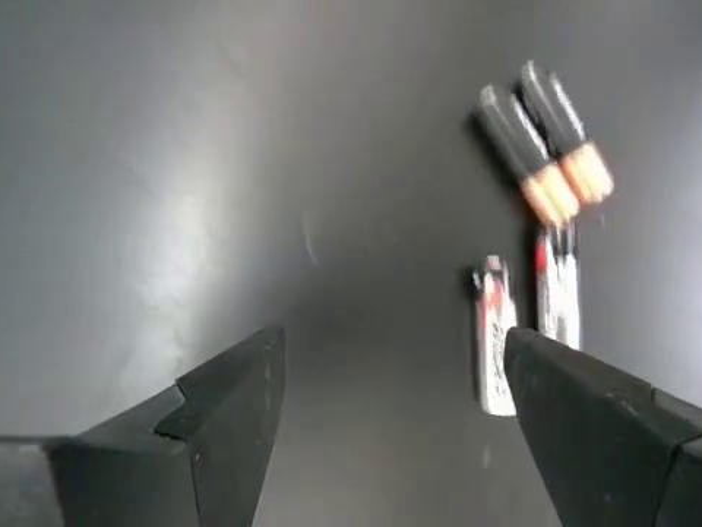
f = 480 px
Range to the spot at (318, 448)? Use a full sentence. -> The camera sees the spot at (318, 448) at a depth of 7.2in.
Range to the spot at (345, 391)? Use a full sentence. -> The camera sees the spot at (345, 391) at a depth of 7.3in.
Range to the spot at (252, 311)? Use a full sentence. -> The camera sees the spot at (252, 311) at a depth of 7.3in.
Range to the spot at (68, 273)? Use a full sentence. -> The camera sees the spot at (68, 273) at a depth of 7.0in.
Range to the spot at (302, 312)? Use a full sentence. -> The camera sees the spot at (302, 312) at a depth of 7.3in.
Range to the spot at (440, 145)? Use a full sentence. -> The camera sees the spot at (440, 145) at a depth of 7.7in.
